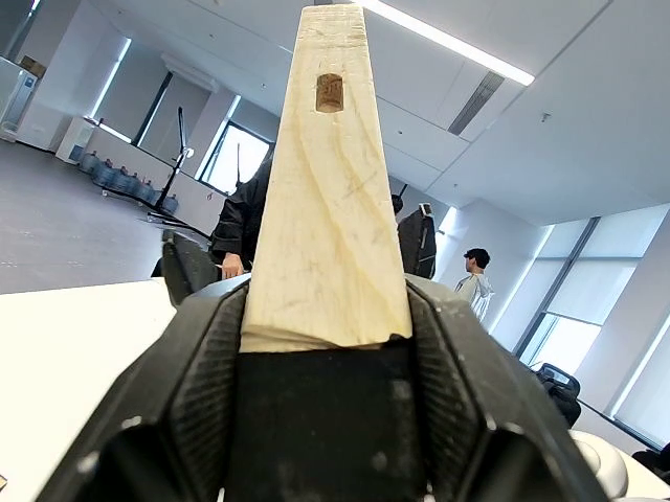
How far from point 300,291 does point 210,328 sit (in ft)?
0.07

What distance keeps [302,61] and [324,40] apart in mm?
16

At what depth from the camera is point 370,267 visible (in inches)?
3.10

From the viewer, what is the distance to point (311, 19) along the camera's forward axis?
0.449 ft

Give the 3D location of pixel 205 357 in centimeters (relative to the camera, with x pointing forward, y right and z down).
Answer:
(6.2, -2.5, 1.8)

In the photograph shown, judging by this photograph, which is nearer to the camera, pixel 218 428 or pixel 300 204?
pixel 218 428

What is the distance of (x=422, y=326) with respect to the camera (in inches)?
2.75

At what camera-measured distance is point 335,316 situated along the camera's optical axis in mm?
73

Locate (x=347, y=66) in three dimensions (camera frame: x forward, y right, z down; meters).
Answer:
(0.116, 0.005, -0.074)

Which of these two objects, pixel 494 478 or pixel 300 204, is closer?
pixel 494 478

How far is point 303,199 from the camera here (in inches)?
3.52

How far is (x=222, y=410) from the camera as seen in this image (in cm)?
6.6

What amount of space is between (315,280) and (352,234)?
1.6 cm

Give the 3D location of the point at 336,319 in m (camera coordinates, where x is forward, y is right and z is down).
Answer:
(0.072, 0.000, 0.012)

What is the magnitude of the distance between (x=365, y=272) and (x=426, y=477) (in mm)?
46

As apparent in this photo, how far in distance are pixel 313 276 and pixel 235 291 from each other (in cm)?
1.9

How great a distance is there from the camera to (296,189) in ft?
0.30

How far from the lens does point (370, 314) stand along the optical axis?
0.07m

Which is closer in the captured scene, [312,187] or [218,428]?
[218,428]

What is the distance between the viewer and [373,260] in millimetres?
80

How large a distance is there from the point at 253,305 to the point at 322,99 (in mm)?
76
